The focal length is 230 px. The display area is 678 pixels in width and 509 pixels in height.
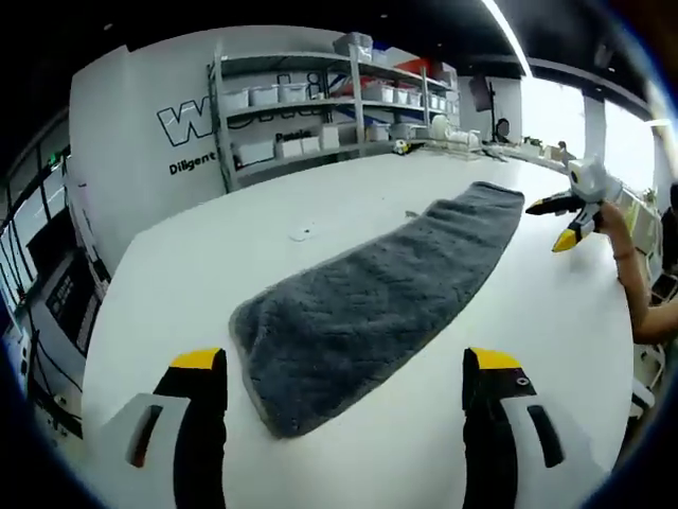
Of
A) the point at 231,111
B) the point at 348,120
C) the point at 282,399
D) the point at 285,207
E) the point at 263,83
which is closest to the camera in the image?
the point at 282,399

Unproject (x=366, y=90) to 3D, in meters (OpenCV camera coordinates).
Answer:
(0.316, -2.273, 2.510)

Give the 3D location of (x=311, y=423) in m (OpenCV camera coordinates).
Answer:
(-0.023, 0.123, 0.129)

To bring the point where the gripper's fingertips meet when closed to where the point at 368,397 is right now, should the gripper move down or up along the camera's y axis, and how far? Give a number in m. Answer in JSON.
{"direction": "down", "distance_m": 0.062}

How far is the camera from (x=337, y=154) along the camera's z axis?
9.493ft

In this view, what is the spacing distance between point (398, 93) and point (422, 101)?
0.640 meters

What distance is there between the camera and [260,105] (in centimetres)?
159.0

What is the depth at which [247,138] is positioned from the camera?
2129 mm

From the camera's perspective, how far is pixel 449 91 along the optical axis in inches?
140.57

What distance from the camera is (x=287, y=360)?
171 mm

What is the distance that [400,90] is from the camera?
2.508 m

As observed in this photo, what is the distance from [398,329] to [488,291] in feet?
0.446

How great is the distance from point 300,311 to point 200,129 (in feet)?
8.237

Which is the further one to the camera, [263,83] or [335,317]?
[263,83]

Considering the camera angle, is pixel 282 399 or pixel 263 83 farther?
pixel 263 83

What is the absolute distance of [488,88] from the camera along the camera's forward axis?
136.8 centimetres

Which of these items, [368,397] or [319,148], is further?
[319,148]

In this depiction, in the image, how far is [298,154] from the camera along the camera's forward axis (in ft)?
7.250

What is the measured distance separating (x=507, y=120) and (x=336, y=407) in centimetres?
631.1

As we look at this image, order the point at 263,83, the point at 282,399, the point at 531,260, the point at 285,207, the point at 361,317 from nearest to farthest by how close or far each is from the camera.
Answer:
the point at 282,399 < the point at 361,317 < the point at 531,260 < the point at 285,207 < the point at 263,83

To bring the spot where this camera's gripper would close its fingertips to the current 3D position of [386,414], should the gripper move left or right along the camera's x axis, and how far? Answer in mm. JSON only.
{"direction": "right", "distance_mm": 35}

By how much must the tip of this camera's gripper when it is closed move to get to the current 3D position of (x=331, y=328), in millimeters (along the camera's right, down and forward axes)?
(-9, 17, 75)

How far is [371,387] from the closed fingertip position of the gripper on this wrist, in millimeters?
68

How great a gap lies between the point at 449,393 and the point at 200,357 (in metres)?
0.176

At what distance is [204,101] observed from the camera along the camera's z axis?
162.2 cm

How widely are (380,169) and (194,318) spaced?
837 mm

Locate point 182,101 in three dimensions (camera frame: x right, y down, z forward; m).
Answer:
(-1.662, -1.584, 1.455)
